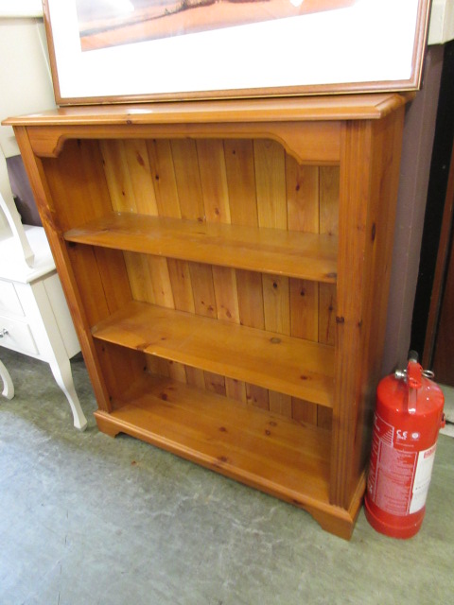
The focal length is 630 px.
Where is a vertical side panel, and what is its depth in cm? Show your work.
Position in the image: (361, 289)
Endpoints: (344, 505), (375, 122)
Apparent size = √((375 - 344)² + (505 - 122)²) = 384 px
Physical size ≈ 83.4 cm
Depth = focal length · physical size / apparent size = 630 · 83.4 / 384 = 136.8 cm
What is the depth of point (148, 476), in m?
1.905
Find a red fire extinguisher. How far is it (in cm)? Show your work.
Position in the image: (403, 450)
Endpoints: (392, 535), (416, 354)
Apparent size = √((416 - 392)² + (535 - 354)²) = 183 px
Physical size ≈ 44.7 cm
Depth = focal length · physical size / apparent size = 630 · 44.7 / 183 = 153.9 cm
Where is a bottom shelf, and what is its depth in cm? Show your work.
Position in the image: (233, 442)
Endpoints: (125, 397), (359, 499)
Apparent size = √((359 - 125)² + (499 - 397)²) = 255 px
Physical size ≈ 76.6 cm
Depth = focal length · physical size / apparent size = 630 · 76.6 / 255 = 189.2 cm
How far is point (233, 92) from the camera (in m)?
1.449
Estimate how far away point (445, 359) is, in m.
1.942
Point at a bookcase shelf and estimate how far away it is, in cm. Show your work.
Position in the image: (229, 279)
Endpoints: (149, 105), (346, 536)
Apparent size = √((346 - 149)² + (536 - 105)²) = 474 px
Physical size ≈ 127.7 cm
Depth = focal length · physical size / apparent size = 630 · 127.7 / 474 = 169.7 cm
